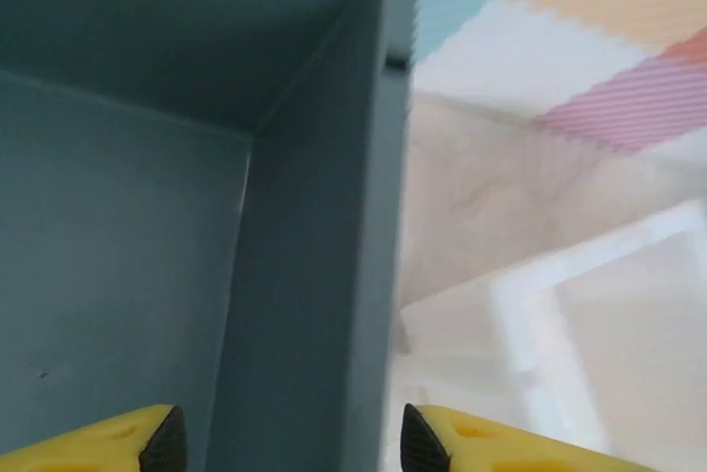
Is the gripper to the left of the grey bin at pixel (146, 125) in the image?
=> No
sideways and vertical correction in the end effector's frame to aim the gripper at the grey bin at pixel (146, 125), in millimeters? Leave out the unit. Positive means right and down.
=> (-62, -23)
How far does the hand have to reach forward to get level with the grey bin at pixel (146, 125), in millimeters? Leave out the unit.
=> 146
